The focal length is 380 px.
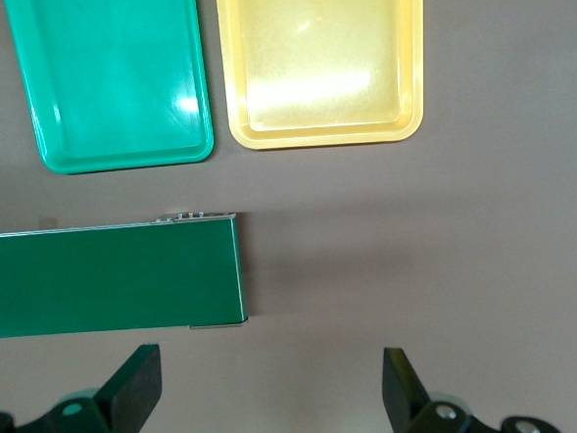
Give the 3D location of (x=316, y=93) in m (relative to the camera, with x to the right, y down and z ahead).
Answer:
(0.040, -0.174, 0.537)

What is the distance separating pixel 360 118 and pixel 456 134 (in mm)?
140

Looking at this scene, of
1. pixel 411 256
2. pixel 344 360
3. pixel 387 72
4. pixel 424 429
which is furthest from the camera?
pixel 344 360

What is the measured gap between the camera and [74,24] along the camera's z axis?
21.11 inches

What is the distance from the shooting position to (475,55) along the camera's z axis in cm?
51.5

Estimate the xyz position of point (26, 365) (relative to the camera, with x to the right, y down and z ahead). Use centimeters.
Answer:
(-44.1, 25.2, 64.6)

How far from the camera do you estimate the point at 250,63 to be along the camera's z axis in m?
0.533

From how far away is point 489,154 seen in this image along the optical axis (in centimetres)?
53.9

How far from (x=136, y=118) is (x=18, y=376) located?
488mm

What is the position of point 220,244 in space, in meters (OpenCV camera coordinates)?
(-0.091, 0.038, 0.516)

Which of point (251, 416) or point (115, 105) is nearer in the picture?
point (115, 105)

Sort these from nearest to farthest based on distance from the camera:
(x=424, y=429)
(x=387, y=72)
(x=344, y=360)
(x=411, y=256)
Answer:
(x=424, y=429) → (x=387, y=72) → (x=411, y=256) → (x=344, y=360)

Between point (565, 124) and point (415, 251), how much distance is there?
277 mm

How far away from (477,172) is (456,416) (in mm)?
516

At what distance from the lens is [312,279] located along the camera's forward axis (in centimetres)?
59.0

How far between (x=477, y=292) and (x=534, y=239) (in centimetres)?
11.6

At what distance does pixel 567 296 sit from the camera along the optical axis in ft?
1.880

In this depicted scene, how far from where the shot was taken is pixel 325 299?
1.951 ft

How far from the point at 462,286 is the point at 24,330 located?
25.80 inches

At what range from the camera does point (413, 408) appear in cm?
11.1

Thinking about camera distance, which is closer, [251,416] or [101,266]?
[101,266]

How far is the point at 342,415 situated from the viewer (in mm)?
634
